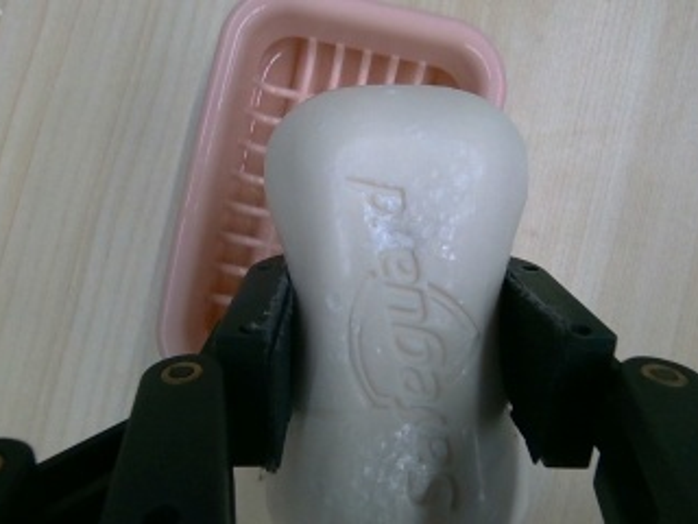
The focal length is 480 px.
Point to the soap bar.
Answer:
(395, 317)

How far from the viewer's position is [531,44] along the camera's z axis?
168mm

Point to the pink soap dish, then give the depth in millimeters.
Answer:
[219,219], 143 millimeters

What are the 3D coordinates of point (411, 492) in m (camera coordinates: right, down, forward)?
(0.009, 0.034, 0.069)

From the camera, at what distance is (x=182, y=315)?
0.447 feet

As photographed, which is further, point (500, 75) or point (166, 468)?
point (500, 75)

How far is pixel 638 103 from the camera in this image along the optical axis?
168 millimetres

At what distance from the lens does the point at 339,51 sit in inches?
5.99

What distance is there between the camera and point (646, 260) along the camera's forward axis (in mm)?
169

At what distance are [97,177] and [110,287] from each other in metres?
0.038

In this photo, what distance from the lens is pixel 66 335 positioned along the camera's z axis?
165 mm

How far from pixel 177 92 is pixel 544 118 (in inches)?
5.11

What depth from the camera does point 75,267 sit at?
0.165 meters

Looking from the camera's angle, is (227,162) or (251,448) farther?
(227,162)

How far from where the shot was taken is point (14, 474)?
0.052 m

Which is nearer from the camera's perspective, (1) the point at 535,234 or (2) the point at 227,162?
(2) the point at 227,162

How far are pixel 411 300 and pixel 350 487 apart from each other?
29mm

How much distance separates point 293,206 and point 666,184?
0.155m

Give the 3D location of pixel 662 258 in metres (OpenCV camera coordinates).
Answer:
(0.113, -0.001, 0.169)
